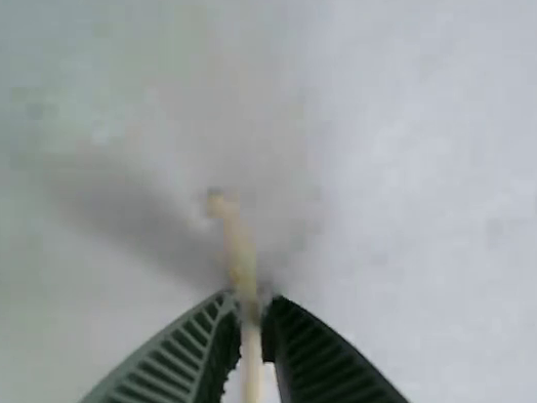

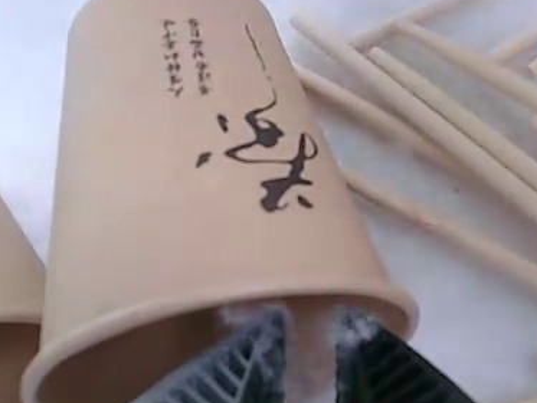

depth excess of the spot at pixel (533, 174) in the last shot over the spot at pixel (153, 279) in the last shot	4.1 centimeters.
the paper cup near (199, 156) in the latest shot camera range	10.7 centimeters.
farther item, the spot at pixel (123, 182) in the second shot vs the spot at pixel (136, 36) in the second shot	The spot at pixel (136, 36) in the second shot.
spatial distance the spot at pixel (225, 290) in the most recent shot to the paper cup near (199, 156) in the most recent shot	2.6 centimeters.
